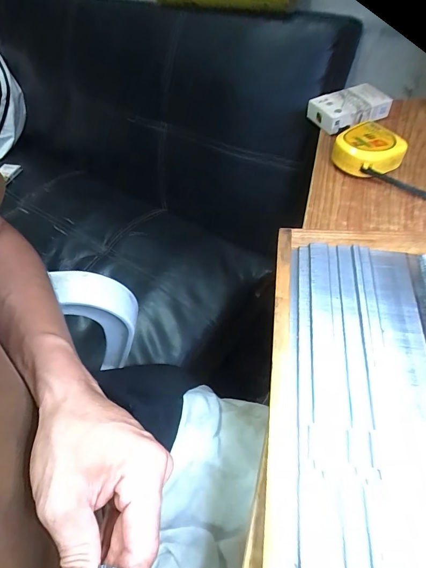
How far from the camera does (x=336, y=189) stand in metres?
0.373

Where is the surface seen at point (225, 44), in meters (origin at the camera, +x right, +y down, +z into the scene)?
(0.025, -0.482, 0.675)

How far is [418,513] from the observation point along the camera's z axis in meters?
0.193

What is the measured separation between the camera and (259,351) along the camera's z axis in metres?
0.763

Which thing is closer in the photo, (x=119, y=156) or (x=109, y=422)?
(x=109, y=422)

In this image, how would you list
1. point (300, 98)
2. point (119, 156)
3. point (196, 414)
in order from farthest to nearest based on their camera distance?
point (119, 156)
point (300, 98)
point (196, 414)

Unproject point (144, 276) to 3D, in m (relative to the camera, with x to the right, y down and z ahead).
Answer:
(-0.161, -0.018, 0.788)

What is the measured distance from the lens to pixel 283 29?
552 mm

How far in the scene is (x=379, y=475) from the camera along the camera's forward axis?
0.204m

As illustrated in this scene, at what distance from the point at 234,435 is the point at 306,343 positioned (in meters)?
0.203

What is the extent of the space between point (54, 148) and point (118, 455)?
4.088ft

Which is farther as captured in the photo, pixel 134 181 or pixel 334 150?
pixel 134 181

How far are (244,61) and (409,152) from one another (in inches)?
18.20

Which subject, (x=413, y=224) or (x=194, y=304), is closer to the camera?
(x=413, y=224)

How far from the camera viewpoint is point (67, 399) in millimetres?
229

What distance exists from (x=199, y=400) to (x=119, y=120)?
2.708 ft

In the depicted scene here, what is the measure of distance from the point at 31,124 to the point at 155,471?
1366mm

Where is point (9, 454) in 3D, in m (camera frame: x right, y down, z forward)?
(-0.136, 0.114, 0.224)

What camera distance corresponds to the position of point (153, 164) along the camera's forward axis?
983 mm

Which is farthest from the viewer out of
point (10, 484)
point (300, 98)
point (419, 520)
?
point (300, 98)

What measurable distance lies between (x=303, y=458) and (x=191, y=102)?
3.116 ft

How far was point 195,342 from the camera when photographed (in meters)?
0.695

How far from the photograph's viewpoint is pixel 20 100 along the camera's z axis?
117.8 cm
